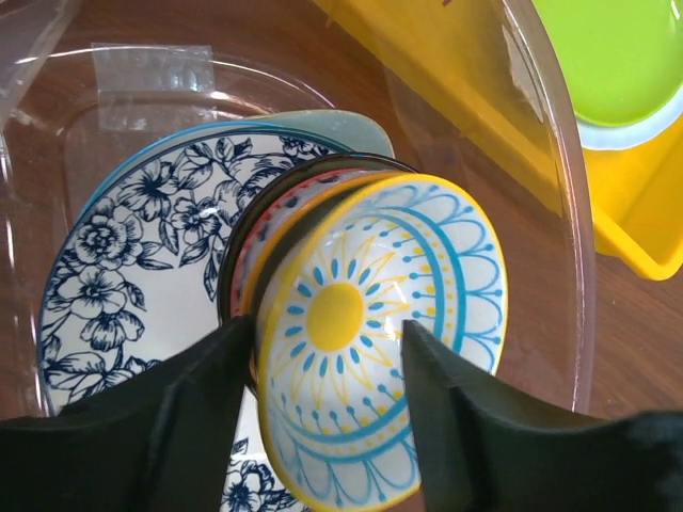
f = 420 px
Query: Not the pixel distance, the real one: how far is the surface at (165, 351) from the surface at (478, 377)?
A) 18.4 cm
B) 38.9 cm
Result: A
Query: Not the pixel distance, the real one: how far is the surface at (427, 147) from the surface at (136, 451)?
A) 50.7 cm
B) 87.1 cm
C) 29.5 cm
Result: C
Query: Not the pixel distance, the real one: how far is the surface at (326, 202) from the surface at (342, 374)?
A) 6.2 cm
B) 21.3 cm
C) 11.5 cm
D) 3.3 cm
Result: A
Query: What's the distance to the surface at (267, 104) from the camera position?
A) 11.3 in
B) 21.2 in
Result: A
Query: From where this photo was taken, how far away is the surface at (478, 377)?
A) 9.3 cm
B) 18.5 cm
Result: A
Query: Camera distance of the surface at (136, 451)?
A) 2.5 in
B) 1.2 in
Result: A
